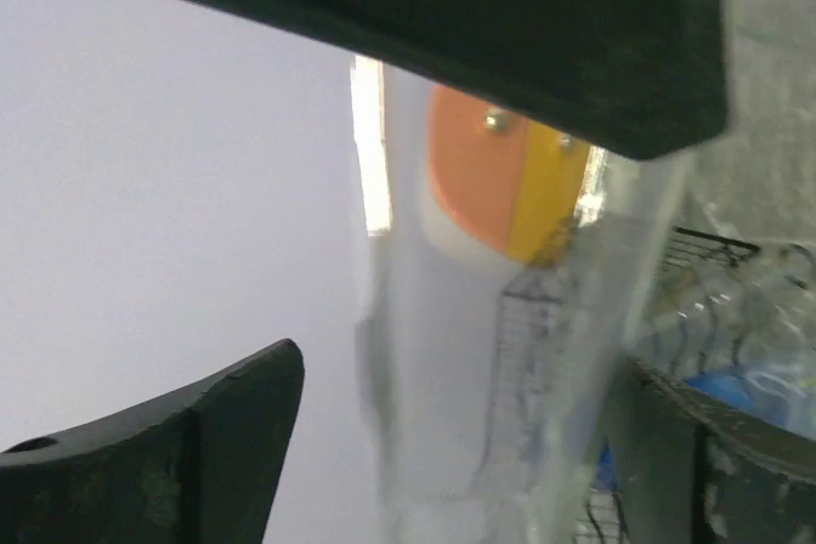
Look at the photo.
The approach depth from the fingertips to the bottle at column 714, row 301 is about 0.184 m.
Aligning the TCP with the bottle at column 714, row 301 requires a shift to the right.
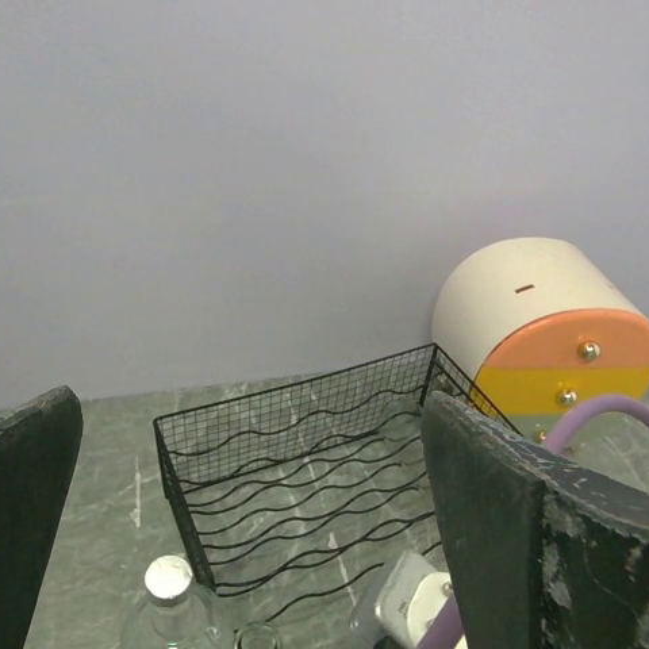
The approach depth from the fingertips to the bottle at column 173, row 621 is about 0.020 m.
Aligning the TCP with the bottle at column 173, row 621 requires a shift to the left.
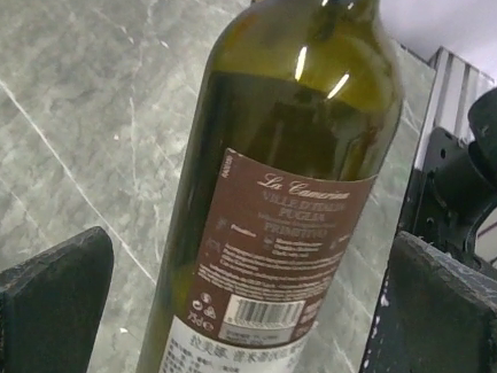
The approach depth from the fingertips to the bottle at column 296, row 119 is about 0.033 m.
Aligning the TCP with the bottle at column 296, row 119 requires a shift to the right.
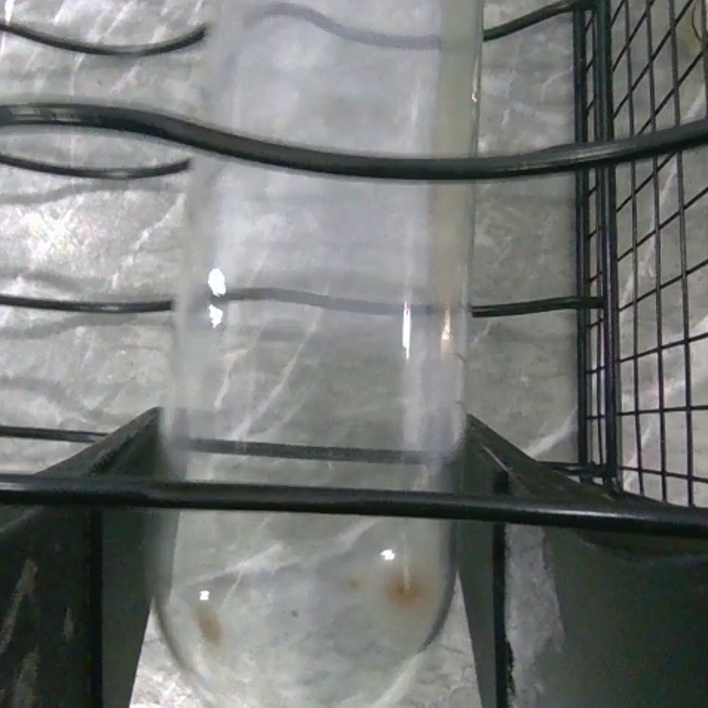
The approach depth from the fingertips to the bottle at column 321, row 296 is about 0.047 m.
